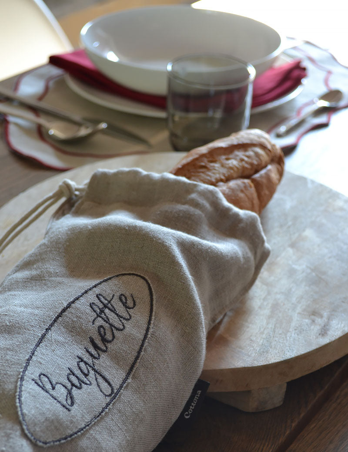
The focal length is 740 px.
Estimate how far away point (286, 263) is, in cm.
59.6
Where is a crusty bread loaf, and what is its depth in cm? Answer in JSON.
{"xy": [237, 167], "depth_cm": 60.5}
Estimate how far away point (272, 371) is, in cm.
52.7
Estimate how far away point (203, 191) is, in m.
0.546
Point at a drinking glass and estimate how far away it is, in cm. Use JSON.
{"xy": [208, 98], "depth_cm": 69.4}
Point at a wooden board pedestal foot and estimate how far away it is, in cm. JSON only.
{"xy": [253, 398], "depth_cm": 52.7}
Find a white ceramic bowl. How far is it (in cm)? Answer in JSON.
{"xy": [172, 38], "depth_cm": 89.8}
